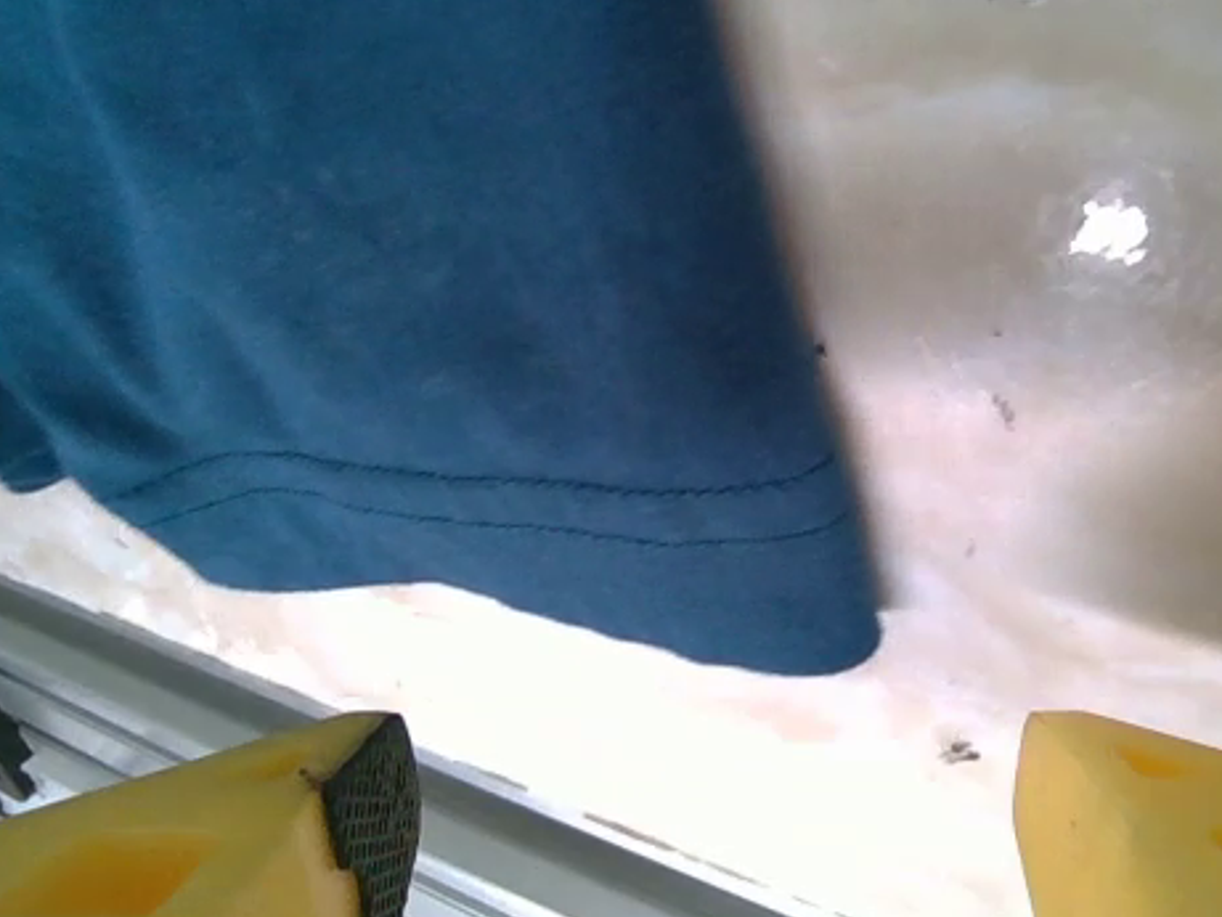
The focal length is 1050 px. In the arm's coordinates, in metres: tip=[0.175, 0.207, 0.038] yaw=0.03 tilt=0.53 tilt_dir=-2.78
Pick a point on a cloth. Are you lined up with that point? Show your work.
Cloth: at (311, 160)
Spot straight below the gripper: (828, 578)
Gap right in the image ≈ -0.059 m
Gap up in the image ≈ 0.039 m
Image right, in the arm's axes = (cos(yaw), sin(yaw)) = (cos(0.03), sin(0.03)) = (1.000, 0.030)
Image up, in the arm's axes = (-sin(yaw), cos(yaw)) = (-0.030, 1.000)
Move = gap right · image right + gap up · image up = -0.059 · (1.000, 0.030) + 0.039 · (-0.030, 1.000) = (-0.060, 0.037) m
New position = tip + move = (0.175, 0.207) + (-0.060, 0.037) = (0.115, 0.244) m
Distance to move = √((-0.060)² + 0.037²) = 0.070 m
Lined up (within 0.02 m)? 0.070 ≥ 0.02, so no
